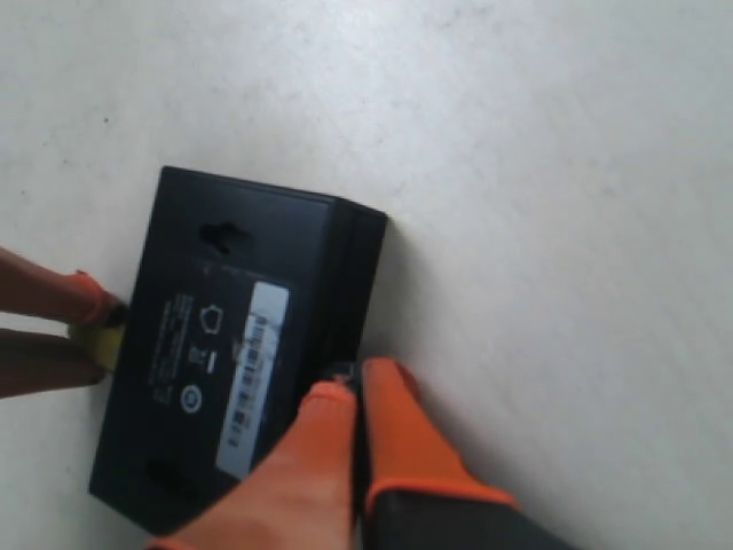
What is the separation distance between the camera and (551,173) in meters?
0.111

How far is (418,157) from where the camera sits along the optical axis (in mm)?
126

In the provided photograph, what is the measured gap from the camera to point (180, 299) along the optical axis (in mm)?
123

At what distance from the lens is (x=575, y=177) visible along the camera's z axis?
109 mm

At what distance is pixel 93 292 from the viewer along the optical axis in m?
0.153

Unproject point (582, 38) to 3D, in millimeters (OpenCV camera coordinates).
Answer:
(42, -41, 111)

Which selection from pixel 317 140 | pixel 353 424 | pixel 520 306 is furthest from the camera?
pixel 317 140

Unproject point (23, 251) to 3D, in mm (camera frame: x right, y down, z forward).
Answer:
(-120, 0, 200)

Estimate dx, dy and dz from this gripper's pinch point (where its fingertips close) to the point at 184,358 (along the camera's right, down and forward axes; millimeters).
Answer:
(-38, -9, 0)

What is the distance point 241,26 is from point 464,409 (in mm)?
116

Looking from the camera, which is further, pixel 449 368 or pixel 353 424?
pixel 449 368

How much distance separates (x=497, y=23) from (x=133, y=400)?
0.114 m

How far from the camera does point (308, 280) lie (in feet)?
0.350

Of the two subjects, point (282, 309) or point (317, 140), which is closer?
point (282, 309)

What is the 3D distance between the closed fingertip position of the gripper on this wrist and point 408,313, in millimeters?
21

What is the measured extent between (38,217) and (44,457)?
0.262ft

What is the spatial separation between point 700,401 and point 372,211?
0.227 feet

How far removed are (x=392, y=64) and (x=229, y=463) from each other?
0.306 ft

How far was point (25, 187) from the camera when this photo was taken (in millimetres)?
203

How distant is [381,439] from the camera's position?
8.5 centimetres

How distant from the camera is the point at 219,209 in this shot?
12.0 cm

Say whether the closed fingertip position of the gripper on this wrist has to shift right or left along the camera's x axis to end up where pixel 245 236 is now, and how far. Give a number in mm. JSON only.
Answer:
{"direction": "left", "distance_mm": 24}

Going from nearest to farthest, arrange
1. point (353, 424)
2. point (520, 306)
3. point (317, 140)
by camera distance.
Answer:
point (353, 424) → point (520, 306) → point (317, 140)

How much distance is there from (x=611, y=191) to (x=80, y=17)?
182 millimetres

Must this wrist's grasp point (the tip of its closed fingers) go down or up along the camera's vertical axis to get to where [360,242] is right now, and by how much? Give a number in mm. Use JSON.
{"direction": "up", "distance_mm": 34}

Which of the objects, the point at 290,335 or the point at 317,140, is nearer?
the point at 290,335

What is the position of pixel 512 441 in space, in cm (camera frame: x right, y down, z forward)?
(2.9, 3.7, 11.0)
